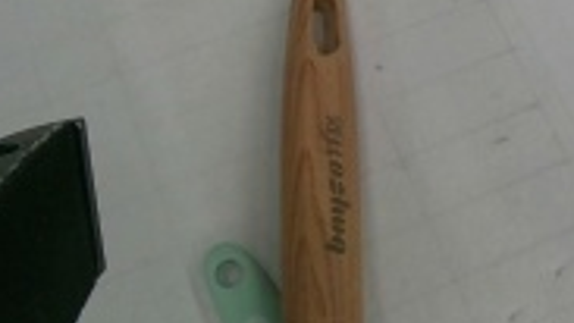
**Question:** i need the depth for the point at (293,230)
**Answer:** Close to 7.2 in.

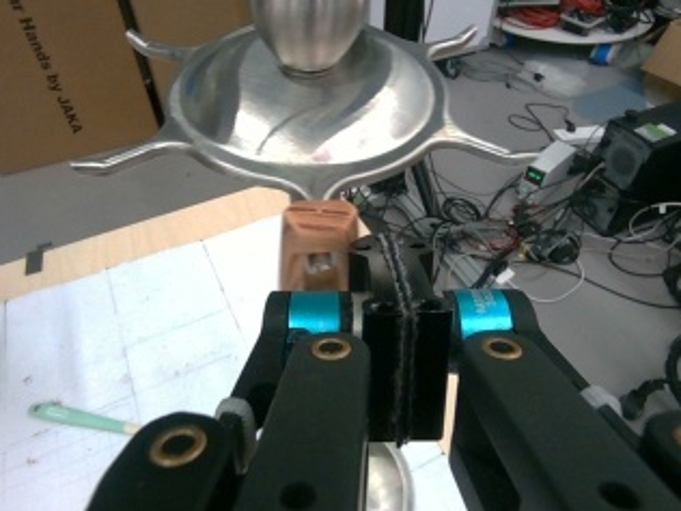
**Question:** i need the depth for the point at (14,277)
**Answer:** Close to 24.7 in.

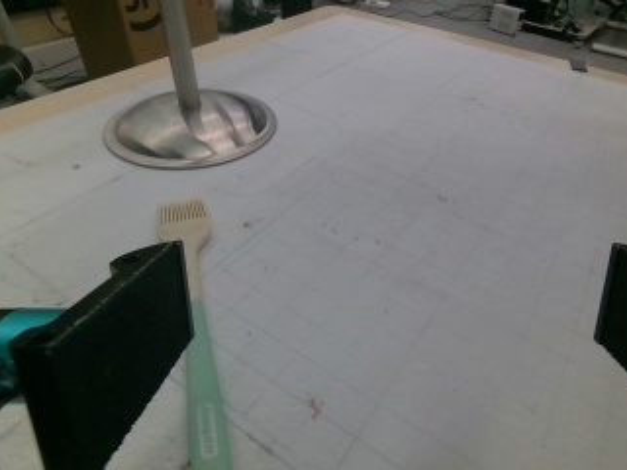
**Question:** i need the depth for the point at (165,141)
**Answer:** Close to 14.5 in.

